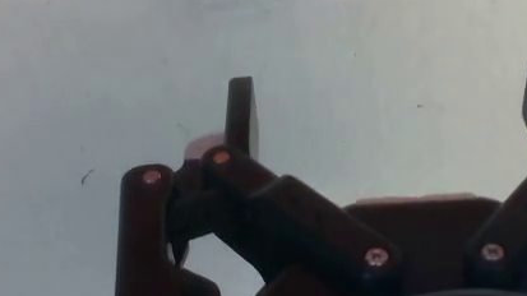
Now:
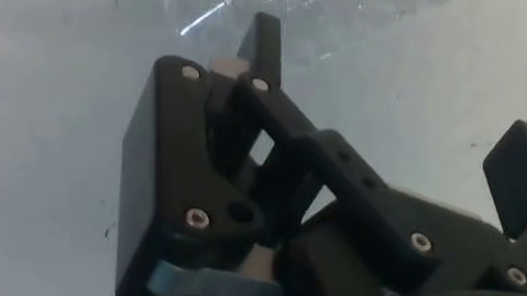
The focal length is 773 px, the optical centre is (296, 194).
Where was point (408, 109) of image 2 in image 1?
[364, 67]
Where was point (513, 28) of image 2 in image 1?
out of view
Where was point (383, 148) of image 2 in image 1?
[340, 105]
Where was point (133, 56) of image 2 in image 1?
[124, 1]
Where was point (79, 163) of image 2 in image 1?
[65, 106]
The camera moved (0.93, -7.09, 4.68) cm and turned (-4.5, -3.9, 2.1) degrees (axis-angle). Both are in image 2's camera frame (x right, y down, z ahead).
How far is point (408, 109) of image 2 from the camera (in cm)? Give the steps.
Match in image 1: (364, 67)
Lens distortion: small
Without the rotation = (364, 67) rotated by (4.5, 3.9, -2.1) degrees = (413, -1)
Disparity in y = -1 - 109 = -110 px
Pixels from centre = -1 - 194 = -195 px
Depth = (focal length * move down - pixels from centre * move ahead) / disparity = (773 * (-7.09) - (-195) * 4.68) / (-110) = (-5480.57 - (-912.6)) / (-110) = -4567.97 / (-110) = 41.5 cm
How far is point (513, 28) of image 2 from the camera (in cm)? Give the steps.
Match in image 1: out of view, so can't triangulate
Estimated depth ≈ 38.0 cm
